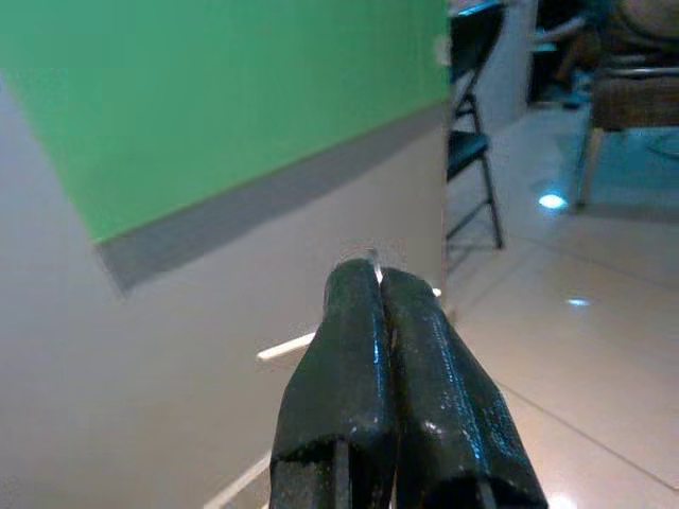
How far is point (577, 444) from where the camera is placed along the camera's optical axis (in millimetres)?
840

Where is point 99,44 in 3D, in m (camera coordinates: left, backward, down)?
(0.215, -0.379, -0.185)

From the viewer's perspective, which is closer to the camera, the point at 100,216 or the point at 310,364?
the point at 310,364

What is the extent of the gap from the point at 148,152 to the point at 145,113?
1.47 inches

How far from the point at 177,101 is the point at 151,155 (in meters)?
0.062

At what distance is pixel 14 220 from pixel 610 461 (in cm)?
100.5

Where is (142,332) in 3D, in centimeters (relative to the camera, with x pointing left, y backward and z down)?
(24.0, -51.6, 9.5)

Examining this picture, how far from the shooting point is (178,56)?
43.0cm

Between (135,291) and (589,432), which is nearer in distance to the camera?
(135,291)

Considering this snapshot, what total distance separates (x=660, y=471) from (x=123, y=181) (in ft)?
3.305

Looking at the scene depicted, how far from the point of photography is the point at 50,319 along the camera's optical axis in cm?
43.8

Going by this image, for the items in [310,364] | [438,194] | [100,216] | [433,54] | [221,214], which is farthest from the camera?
[438,194]

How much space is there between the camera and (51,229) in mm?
408

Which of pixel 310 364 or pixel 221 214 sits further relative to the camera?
pixel 221 214

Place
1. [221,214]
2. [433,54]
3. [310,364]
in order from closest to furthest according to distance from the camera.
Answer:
[310,364]
[221,214]
[433,54]

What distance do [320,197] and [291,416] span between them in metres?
0.592

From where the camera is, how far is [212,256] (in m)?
0.548

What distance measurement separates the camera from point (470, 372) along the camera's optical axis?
62 mm

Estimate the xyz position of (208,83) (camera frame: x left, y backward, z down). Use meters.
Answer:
(0.144, -0.459, -0.182)

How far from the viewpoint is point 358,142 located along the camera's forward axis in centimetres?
65.8

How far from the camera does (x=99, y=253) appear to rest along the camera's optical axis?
0.444 m

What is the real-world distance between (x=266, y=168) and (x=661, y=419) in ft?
2.967

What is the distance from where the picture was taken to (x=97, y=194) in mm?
419
